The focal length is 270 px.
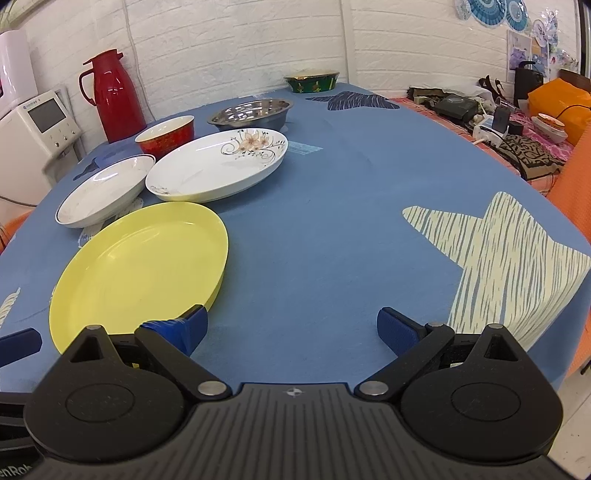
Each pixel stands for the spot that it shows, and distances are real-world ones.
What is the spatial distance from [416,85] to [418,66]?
0.08 metres

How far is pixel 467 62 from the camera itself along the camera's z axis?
794mm

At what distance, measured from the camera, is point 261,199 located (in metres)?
0.28

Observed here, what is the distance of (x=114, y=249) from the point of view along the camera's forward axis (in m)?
0.24

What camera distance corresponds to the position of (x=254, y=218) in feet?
0.84

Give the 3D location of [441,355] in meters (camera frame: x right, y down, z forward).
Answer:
(0.046, 0.036, 0.073)

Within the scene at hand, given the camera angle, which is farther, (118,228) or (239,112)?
(239,112)

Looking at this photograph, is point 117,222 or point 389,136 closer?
point 117,222

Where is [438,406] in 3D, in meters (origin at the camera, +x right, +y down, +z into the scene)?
(0.031, 0.035, 0.045)

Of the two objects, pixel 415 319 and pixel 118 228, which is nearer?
pixel 415 319

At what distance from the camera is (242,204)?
0.910 ft

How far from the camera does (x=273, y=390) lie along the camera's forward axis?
0.06 m

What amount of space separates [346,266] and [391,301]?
0.145 feet

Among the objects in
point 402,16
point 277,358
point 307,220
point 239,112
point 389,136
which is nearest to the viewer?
point 277,358

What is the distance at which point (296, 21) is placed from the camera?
66.0 cm

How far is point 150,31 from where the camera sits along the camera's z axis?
57.6 cm

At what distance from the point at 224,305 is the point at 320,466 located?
6.28 inches

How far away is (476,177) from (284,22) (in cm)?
75.5

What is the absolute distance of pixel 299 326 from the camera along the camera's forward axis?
0.17 meters

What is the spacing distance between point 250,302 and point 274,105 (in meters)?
0.38

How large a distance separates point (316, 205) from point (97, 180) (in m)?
0.37

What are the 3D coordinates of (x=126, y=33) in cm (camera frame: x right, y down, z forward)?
(-52.7, -65.0, 55.3)

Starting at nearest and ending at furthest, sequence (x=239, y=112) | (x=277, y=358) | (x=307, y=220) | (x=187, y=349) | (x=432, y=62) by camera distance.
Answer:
1. (x=187, y=349)
2. (x=277, y=358)
3. (x=307, y=220)
4. (x=239, y=112)
5. (x=432, y=62)
